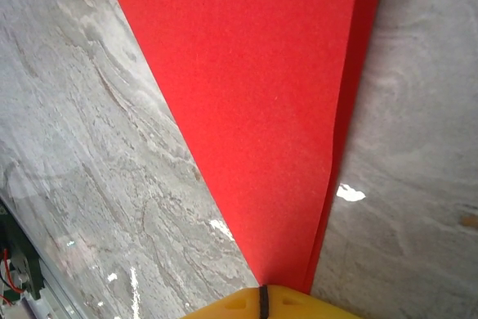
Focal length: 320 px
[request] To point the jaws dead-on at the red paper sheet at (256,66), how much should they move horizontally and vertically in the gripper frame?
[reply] Left by 0.2 cm and up by 6.5 cm.
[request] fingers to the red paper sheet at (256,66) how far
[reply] 6.5 cm.
